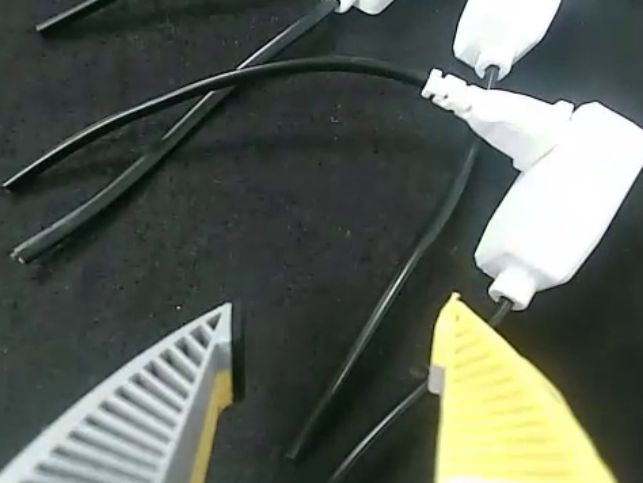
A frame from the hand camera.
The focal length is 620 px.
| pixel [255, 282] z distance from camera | 17.3 centimeters. |
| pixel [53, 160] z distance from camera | 17.6 centimeters. |
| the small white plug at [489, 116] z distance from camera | 17.3 centimeters. |
